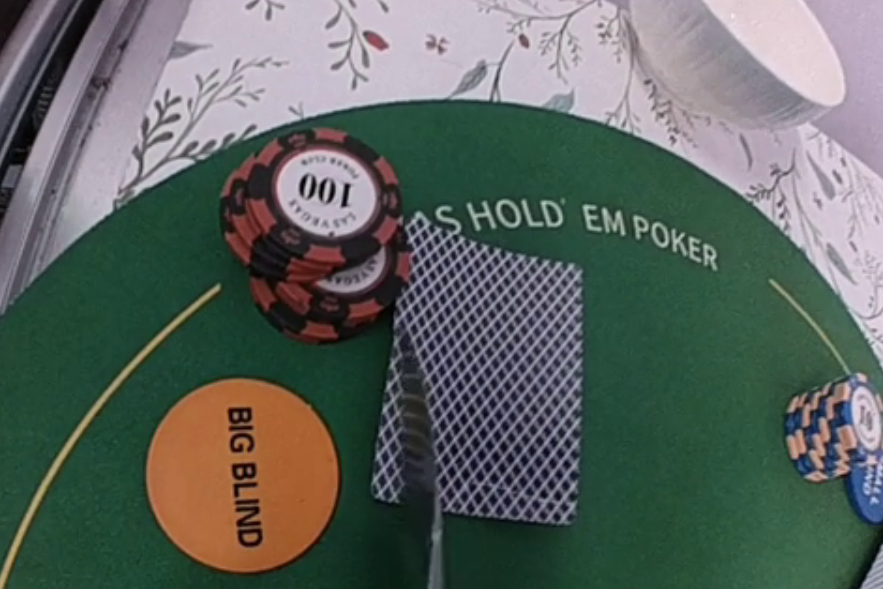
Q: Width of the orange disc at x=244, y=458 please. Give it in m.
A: about 0.048 m
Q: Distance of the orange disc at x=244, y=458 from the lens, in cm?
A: about 15.3 cm
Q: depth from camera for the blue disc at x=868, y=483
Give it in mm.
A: about 251 mm
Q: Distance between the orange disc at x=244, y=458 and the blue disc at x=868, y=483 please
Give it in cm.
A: about 28.0 cm
